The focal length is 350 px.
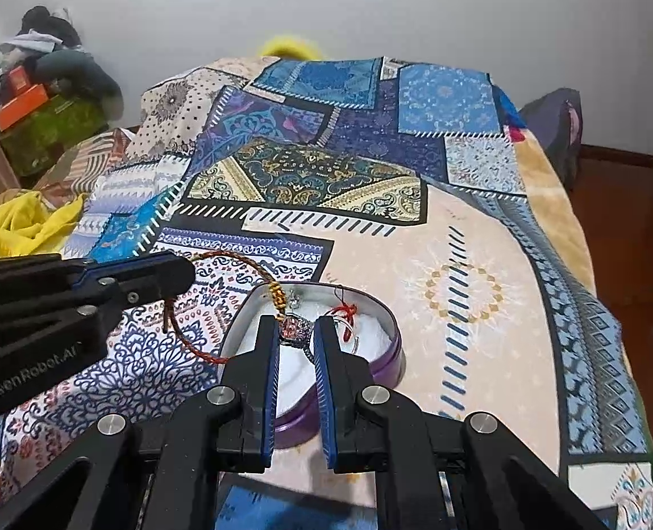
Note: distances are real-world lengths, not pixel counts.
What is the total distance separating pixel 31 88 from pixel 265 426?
1.70 meters

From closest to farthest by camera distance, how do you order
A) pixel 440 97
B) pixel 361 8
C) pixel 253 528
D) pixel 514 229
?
pixel 253 528
pixel 514 229
pixel 440 97
pixel 361 8

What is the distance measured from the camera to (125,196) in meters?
0.52

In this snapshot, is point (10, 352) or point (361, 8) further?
point (361, 8)

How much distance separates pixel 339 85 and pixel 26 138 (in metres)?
1.47

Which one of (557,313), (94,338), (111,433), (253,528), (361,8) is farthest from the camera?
(361,8)

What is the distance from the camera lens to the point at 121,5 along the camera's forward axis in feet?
3.47

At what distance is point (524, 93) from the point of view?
47.42 inches

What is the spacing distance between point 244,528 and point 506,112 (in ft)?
2.28

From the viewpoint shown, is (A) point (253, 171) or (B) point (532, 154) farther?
(B) point (532, 154)

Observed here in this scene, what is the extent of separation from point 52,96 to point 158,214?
4.812 ft

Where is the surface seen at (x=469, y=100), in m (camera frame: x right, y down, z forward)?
(0.277, -0.300, 0.570)

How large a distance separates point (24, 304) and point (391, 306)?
0.20 metres

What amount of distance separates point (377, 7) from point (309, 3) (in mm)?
261

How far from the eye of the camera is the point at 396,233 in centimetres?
28.8

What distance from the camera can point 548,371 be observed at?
0.17 metres

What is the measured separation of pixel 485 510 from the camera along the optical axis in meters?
0.05

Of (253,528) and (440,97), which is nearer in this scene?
(253,528)

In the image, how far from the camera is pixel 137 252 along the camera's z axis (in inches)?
12.05

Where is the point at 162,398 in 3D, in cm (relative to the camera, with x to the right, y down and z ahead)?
(-10.4, 8.9, 19.9)

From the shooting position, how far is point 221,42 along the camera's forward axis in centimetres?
121.8

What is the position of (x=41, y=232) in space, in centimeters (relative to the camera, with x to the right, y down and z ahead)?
(-52.8, -5.2, 49.7)

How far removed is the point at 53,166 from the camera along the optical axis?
0.97m
